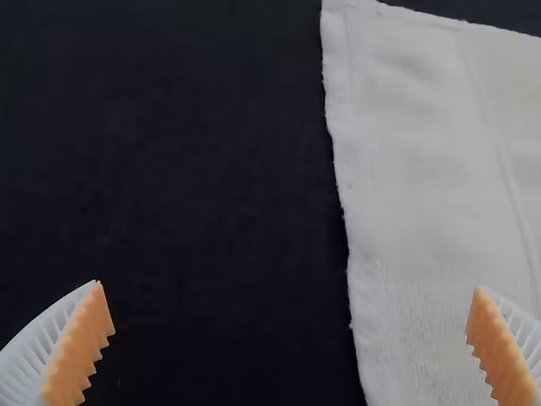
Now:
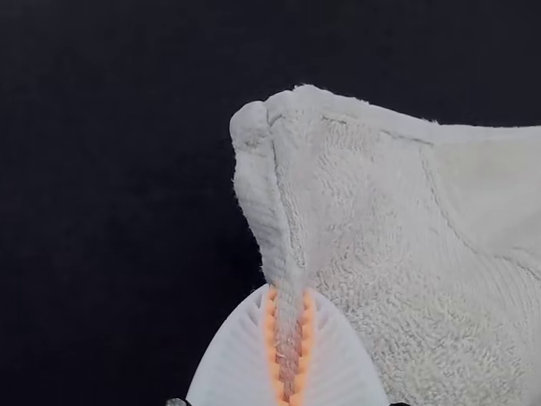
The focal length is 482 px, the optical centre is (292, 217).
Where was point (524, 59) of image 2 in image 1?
out of view
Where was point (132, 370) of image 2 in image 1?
[235, 152]
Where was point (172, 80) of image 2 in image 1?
out of view
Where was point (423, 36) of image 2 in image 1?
[505, 21]
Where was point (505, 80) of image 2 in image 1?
out of view
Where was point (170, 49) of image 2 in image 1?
out of view
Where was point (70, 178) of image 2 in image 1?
[223, 34]
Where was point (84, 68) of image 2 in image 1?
out of view
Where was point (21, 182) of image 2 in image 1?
[182, 29]
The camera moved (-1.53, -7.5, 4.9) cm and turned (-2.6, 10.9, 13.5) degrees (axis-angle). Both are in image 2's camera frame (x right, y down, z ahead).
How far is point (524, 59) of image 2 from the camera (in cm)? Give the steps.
In image 1: out of view, so can't triangulate
Depth by eye ≈ 25.8 cm
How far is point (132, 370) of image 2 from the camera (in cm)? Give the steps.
In image 1: (235, 152)
Lens distortion: too large to triangulate
Depth by eye ≈ 14.1 cm
